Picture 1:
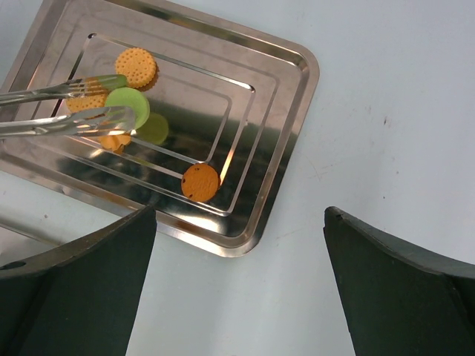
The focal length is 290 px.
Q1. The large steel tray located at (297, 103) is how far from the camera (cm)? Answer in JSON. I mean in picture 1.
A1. {"estimate_cm": 33.8}

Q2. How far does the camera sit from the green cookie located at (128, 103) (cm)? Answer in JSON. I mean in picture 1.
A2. {"estimate_cm": 30.9}

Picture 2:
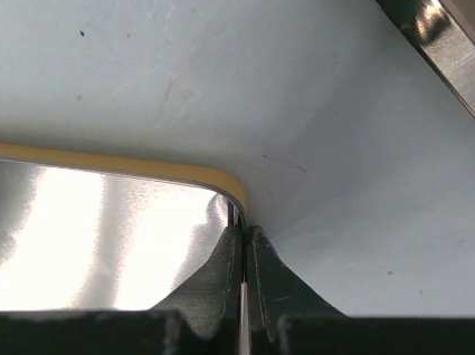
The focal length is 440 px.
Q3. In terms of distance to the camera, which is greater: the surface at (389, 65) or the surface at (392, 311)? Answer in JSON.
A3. {"estimate": "surface at (392, 311)"}

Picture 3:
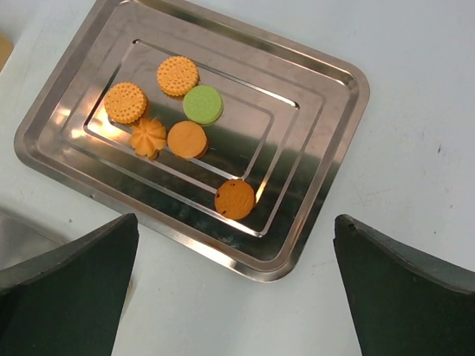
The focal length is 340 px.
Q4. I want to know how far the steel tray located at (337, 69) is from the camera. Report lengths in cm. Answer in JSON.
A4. {"estimate_cm": 38.0}

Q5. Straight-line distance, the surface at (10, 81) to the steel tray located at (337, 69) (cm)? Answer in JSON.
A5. {"estimate_cm": 39.3}

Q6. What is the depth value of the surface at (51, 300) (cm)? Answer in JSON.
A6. {"estimate_cm": 8.1}

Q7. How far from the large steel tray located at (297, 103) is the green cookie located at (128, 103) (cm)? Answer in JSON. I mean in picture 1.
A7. {"estimate_cm": 18.9}

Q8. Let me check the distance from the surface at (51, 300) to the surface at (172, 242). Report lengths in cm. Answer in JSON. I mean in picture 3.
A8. {"estimate_cm": 28.0}

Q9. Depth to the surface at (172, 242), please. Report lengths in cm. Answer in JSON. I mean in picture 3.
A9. {"estimate_cm": 35.8}

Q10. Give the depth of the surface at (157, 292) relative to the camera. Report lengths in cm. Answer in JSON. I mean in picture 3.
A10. {"estimate_cm": 34.7}

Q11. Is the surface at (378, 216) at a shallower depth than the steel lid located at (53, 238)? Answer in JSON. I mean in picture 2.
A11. {"estimate": true}

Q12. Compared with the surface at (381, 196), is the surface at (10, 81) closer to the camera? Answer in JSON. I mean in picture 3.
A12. {"estimate": false}

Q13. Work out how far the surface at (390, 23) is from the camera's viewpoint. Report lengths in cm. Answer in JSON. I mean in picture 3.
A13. {"estimate_cm": 39.7}

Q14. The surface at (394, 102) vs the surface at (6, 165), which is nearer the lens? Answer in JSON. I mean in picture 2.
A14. {"estimate": "surface at (394, 102)"}

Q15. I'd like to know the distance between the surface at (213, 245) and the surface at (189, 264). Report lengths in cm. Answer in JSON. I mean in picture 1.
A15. {"estimate_cm": 3.7}

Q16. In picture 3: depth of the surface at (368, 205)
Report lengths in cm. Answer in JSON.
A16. {"estimate_cm": 35.3}

